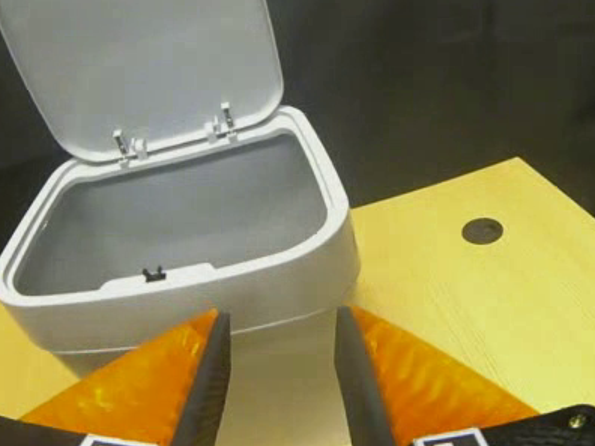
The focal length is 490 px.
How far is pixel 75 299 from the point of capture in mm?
225

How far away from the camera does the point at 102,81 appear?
1.089 ft

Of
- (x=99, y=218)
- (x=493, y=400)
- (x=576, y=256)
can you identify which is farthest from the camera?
(x=576, y=256)

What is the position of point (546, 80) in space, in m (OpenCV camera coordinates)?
(0.423, -0.248, 0.701)

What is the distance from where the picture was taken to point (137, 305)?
0.23 meters

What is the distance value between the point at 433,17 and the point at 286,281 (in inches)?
22.15

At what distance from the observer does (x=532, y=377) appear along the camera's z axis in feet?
1.36

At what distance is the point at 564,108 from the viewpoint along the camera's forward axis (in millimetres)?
740

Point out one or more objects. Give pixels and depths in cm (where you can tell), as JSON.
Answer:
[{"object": "desktop", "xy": [483, 230], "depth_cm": 63.4}, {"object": "bin", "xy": [188, 268]}]

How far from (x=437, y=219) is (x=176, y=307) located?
0.52 m

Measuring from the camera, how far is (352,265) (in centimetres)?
25.7

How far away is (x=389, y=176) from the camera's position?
768mm

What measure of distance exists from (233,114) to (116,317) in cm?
21.1

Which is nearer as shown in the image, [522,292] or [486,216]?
[522,292]

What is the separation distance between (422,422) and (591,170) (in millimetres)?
939

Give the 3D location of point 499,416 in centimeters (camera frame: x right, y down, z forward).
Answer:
(4.2, 5.0, 9.0)

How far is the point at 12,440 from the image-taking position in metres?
0.07

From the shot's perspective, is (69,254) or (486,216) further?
(486,216)
